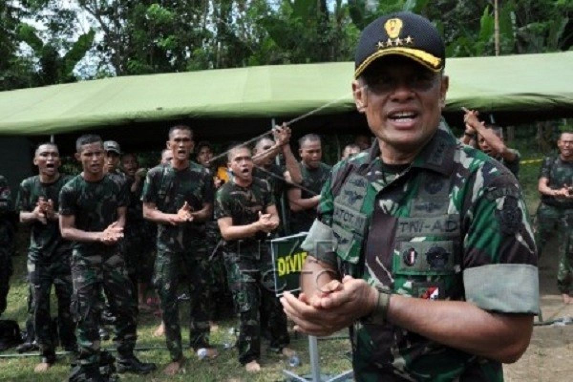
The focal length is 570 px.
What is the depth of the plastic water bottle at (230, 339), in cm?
579.3
